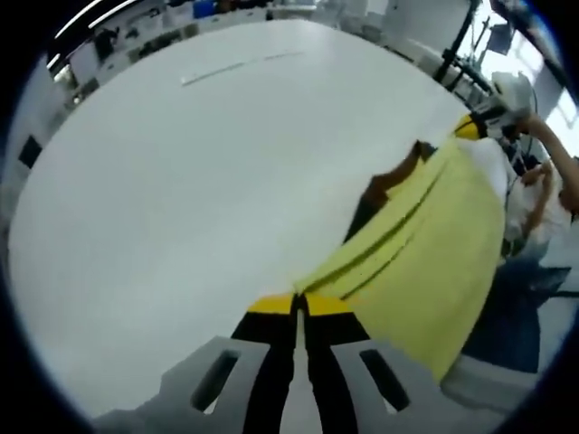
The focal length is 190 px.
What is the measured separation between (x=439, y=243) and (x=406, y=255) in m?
0.048

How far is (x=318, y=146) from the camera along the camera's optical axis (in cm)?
20.4

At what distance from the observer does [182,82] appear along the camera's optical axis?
264 mm

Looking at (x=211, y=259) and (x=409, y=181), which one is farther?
(x=409, y=181)

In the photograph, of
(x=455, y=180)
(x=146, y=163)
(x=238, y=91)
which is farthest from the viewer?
(x=238, y=91)

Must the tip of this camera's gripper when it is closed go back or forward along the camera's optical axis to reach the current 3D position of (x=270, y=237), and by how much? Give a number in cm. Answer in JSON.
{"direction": "forward", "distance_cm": 3.2}

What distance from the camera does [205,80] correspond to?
263 mm

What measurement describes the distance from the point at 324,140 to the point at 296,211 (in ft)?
0.316

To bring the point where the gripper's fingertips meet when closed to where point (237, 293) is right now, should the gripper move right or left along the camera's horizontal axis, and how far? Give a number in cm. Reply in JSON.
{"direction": "left", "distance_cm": 4.4}

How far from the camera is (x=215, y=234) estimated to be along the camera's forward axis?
15.3 cm

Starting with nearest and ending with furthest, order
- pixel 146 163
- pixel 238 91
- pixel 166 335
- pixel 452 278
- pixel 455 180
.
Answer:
pixel 166 335 < pixel 452 278 < pixel 146 163 < pixel 455 180 < pixel 238 91

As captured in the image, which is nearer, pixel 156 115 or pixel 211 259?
pixel 211 259

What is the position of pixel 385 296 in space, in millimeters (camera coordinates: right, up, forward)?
(72, -68, 134)

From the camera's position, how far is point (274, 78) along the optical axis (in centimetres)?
27.0

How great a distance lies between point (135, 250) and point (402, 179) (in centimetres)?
29.4

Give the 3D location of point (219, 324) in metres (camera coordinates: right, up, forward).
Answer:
(-0.060, -0.086, 0.122)

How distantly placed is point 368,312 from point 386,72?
0.515 m

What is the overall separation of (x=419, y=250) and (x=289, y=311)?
0.454ft

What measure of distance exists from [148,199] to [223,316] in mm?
142

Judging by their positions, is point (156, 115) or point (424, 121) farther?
point (424, 121)

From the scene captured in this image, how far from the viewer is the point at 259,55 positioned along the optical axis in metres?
0.323

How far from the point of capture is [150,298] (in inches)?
4.73

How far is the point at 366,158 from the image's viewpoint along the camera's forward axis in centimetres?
20.4

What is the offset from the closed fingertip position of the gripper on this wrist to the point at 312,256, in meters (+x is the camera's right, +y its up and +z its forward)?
(0.015, 0.015, 0.028)

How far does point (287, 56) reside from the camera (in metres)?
0.327

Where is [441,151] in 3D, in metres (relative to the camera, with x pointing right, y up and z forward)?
(0.229, 0.097, 0.230)

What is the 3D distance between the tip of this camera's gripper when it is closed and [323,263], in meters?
0.034
